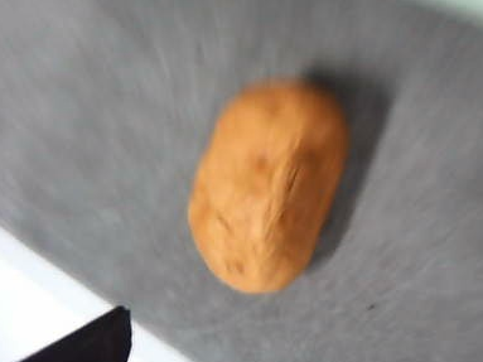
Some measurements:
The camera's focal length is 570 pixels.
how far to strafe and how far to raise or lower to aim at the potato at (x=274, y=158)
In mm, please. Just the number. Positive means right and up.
[-21, 2]
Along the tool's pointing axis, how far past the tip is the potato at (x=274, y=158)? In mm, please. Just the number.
107
